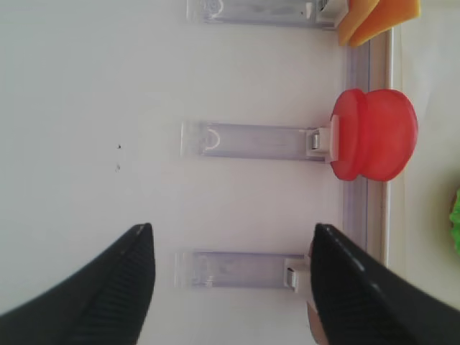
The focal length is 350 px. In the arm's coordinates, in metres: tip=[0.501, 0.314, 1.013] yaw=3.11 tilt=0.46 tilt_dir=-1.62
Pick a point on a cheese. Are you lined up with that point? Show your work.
Cheese: at (389, 14)
Where the gripper would land: (227, 203)
Error right in the image ≈ 0.138 m
Error up in the image ≈ 0.163 m
Image right, in the arm's axes = (cos(yaw), sin(yaw)) = (cos(3.11), sin(3.11)) = (-1.000, 0.032)
Image up, in the arm's axes = (-sin(yaw), cos(yaw)) = (-0.032, -1.000)
Move = error right × image right + error up × image up = 0.138 × (-1.000, 0.032) + 0.163 × (-0.032, -1.000) = (-0.143, -0.159) m
Goal = tip + move = (0.501, 0.314) + (-0.143, -0.159) = (0.358, 0.155) m
Length of the move = √((-0.143)² + (-0.159)²) = 0.214 m
Lined up (within 0.02 m)? 0.214 ≥ 0.02, so no
